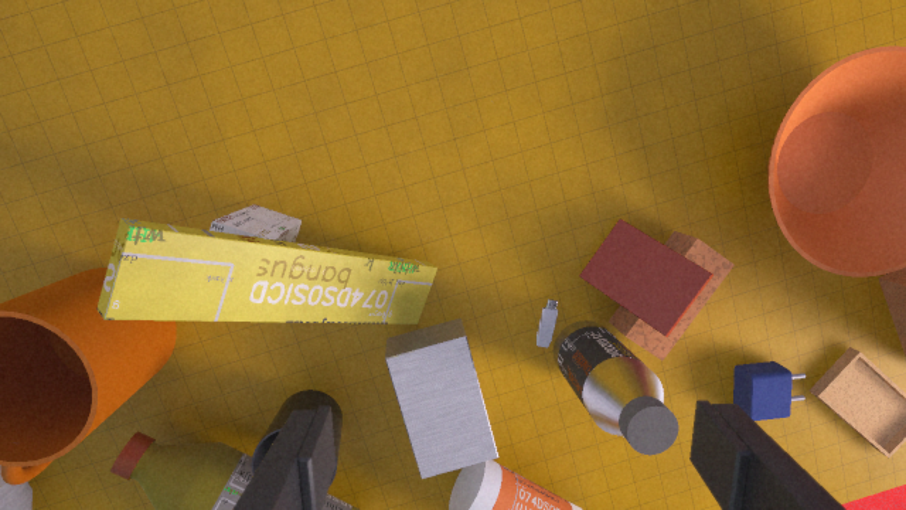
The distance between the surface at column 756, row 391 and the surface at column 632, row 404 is 172 millimeters.
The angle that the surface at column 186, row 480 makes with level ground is 44 deg.
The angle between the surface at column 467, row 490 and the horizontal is 90 deg.
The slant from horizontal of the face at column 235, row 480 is 60 deg.
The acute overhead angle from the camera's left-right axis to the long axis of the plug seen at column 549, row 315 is 79 deg.
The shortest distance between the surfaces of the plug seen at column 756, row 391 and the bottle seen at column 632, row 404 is 102 millimeters.
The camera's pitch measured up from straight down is 12 deg.
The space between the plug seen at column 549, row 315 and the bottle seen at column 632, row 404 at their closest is 4 millimeters.
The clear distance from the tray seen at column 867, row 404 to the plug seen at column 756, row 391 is 14 millimeters.
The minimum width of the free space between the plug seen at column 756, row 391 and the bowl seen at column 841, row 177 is 90 millimeters.
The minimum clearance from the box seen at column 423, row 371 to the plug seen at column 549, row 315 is 51 millimeters.
